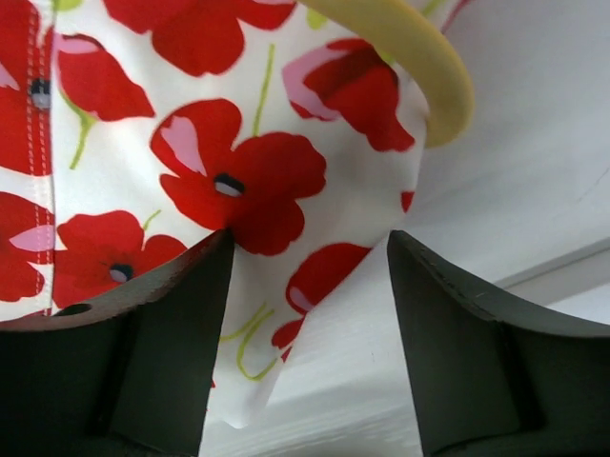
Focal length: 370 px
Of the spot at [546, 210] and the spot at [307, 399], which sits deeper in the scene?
The spot at [307, 399] sits farther back.
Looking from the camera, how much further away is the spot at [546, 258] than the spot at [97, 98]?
Estimated 0.032 m.
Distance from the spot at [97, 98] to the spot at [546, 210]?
0.177 m or so.
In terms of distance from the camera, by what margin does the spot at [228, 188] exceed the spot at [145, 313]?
Estimated 0.061 m.
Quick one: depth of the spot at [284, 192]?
Somewhere near 0.138 m.
